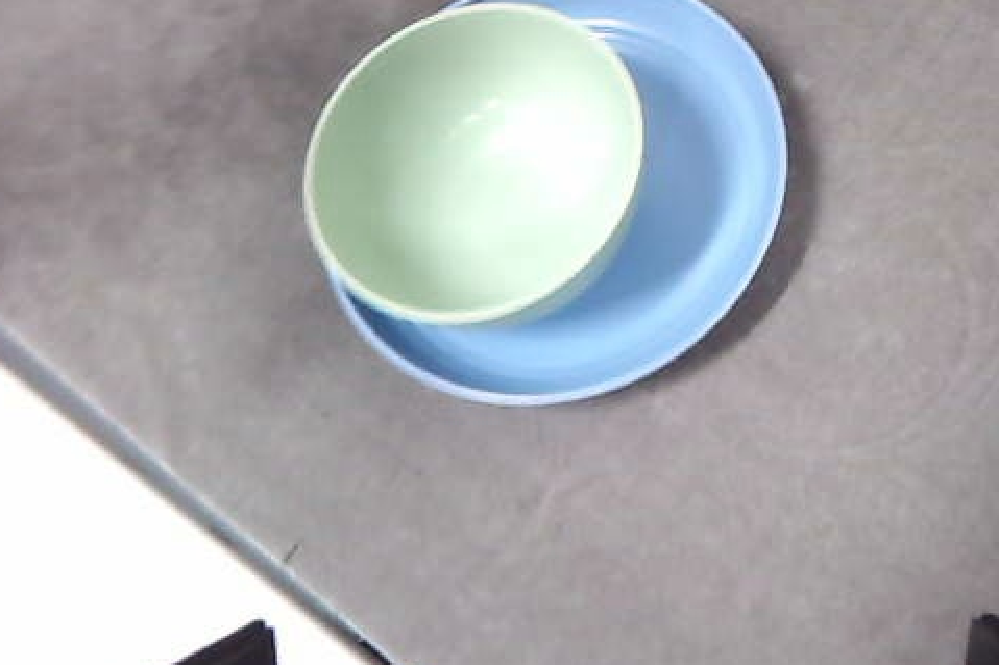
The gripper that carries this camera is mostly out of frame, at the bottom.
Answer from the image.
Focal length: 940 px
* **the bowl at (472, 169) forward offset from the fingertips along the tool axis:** 32.6 cm
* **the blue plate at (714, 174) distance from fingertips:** 30.9 cm
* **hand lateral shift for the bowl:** 6.6 cm to the left
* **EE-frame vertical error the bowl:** 2.6 cm up
